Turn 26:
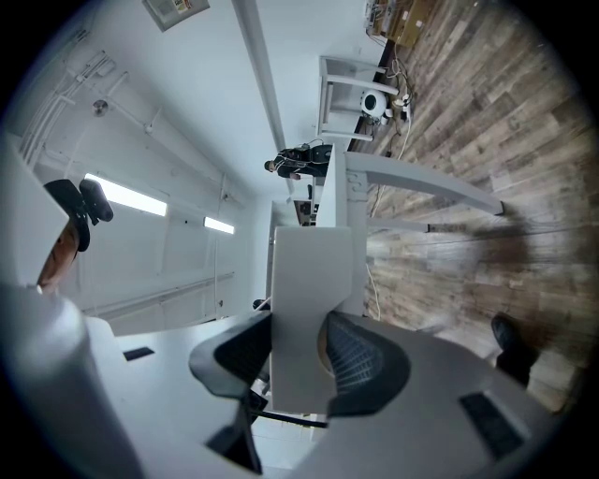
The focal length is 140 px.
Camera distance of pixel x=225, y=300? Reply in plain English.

The camera is separated from pixel x=225, y=300 by 423 centimetres.

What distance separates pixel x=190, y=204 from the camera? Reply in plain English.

The camera sees pixel x=190, y=204 at a depth of 249 centimetres.

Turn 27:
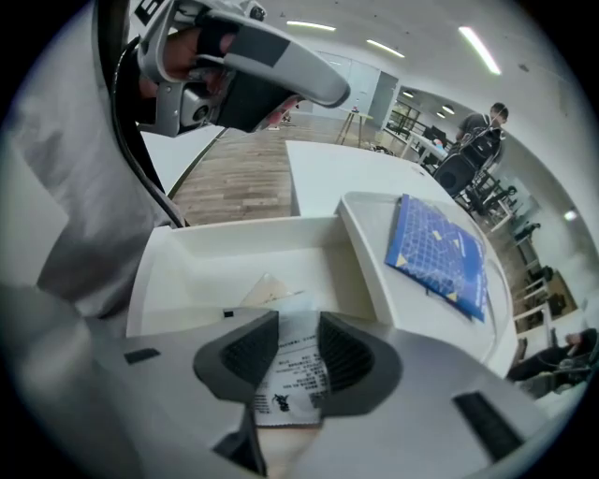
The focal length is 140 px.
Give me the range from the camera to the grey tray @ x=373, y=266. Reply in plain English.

From the viewpoint of this photo, the grey tray @ x=373, y=266 is 8 centimetres away.

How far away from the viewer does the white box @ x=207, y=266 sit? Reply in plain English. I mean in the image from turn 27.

The scene depth at the white box @ x=207, y=266 is 13 centimetres.

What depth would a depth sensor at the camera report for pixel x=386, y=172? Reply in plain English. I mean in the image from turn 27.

Measured from the camera, pixel x=386, y=172 is 36 centimetres away.

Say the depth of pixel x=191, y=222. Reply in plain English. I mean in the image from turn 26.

Pixel x=191, y=222 appears at a camera distance of 269 centimetres.

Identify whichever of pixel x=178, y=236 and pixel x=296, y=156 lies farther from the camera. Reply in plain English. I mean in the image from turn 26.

As for pixel x=178, y=236 and pixel x=296, y=156, the farther away is pixel x=178, y=236.

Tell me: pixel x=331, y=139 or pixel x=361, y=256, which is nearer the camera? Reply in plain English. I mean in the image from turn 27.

Of pixel x=331, y=139 and pixel x=361, y=256, the one in front from the camera's view is pixel x=361, y=256.

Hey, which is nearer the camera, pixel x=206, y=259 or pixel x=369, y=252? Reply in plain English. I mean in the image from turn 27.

Comparing how far pixel x=206, y=259 and pixel x=369, y=252 are from the camera, the nearer is pixel x=369, y=252.

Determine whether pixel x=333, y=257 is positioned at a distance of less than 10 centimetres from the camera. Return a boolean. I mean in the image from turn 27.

false

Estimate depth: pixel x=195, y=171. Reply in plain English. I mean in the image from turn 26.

The estimated depth of pixel x=195, y=171 from the camera is 233 centimetres.

